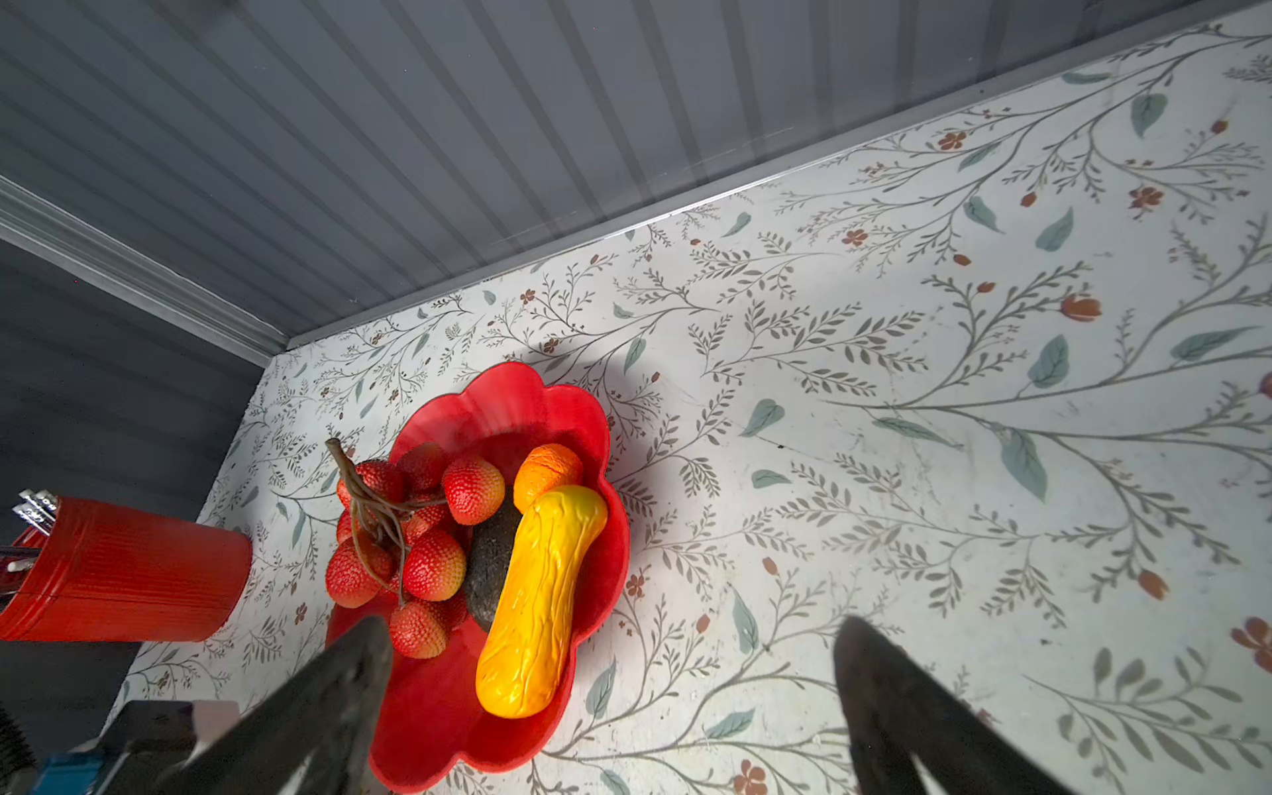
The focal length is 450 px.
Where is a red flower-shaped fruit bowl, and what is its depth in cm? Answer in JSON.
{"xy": [505, 415], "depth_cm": 37.0}
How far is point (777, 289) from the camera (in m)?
0.33
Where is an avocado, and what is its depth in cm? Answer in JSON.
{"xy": [497, 531], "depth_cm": 29.6}
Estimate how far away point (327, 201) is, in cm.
49.4
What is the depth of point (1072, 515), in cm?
20.8
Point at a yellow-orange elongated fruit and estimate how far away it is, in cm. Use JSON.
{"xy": [563, 523], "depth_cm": 25.5}
